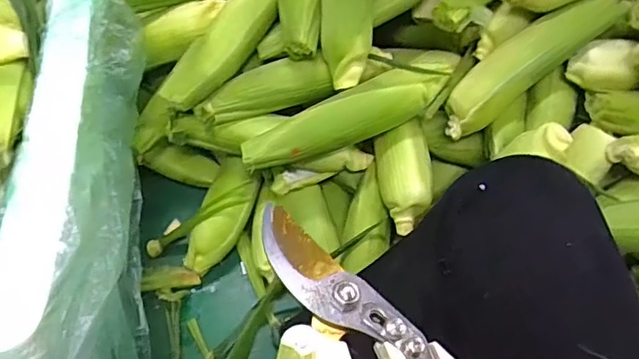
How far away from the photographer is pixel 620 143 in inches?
21.26

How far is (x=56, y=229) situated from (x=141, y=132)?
311 mm

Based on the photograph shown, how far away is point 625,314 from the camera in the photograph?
1.262 feet

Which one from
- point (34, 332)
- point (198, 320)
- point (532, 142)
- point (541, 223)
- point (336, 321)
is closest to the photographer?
point (336, 321)

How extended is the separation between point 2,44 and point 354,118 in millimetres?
329

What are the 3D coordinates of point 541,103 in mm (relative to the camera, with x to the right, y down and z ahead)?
(248, -85, 607)

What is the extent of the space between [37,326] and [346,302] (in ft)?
0.600

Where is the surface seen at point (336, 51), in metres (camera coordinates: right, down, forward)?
(0.019, -0.139, 0.588)

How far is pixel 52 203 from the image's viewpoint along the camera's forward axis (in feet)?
1.140

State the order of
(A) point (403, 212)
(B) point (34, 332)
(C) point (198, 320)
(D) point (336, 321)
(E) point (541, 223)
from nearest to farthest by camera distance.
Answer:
(D) point (336, 321)
(B) point (34, 332)
(E) point (541, 223)
(A) point (403, 212)
(C) point (198, 320)

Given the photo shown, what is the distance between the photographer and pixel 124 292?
20.95 inches

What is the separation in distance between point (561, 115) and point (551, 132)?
7.0 centimetres

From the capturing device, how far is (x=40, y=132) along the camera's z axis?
380mm

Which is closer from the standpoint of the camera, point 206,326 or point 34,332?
point 34,332

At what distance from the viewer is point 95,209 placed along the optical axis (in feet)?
1.273

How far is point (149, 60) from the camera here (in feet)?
2.123

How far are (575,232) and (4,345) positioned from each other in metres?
0.378

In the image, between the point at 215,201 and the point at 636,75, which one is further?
the point at 215,201

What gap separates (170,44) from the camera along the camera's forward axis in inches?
25.55

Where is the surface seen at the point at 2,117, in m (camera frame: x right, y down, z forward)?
(-0.236, -0.046, 0.403)

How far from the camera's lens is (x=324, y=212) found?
65.9cm

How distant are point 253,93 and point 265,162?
9.7 cm

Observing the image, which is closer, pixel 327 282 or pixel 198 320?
pixel 327 282
